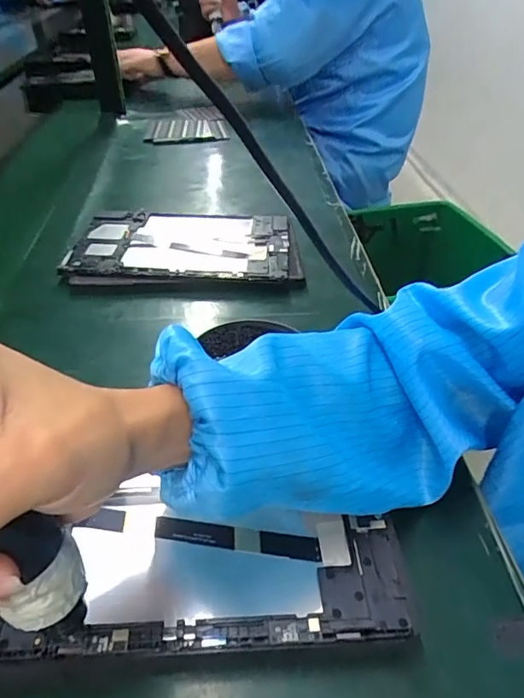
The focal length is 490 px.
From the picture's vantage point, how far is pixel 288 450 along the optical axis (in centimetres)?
22.2

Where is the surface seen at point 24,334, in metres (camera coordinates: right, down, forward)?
(-0.217, -0.013, 0.449)

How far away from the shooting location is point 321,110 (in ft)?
3.41

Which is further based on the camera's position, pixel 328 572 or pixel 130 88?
pixel 130 88

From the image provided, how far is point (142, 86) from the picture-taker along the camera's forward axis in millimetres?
1036

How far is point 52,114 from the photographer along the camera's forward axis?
1082mm

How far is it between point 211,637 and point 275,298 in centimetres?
33.0

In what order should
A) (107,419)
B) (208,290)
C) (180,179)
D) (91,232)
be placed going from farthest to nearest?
(180,179)
(91,232)
(208,290)
(107,419)

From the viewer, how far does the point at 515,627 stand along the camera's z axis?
0.27m

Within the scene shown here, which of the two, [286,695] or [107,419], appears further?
[286,695]

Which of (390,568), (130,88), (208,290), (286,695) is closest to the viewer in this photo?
(286,695)

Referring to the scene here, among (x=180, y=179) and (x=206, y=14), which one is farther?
(x=206, y=14)

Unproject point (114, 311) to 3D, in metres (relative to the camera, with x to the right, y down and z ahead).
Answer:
(-0.146, -0.038, 0.486)

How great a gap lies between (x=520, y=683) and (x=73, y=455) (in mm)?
255

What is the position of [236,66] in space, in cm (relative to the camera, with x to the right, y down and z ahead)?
(-4.6, -52.2, 90.4)

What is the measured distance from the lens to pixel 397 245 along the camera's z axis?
1029 millimetres

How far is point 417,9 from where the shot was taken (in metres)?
1.01

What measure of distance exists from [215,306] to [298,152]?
1.441 feet

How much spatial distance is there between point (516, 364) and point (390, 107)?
3.188 ft

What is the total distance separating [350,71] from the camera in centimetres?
99.9

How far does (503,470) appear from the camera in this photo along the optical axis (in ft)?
1.04

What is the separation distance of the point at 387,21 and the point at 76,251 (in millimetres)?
816

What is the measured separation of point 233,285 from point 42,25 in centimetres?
173.6
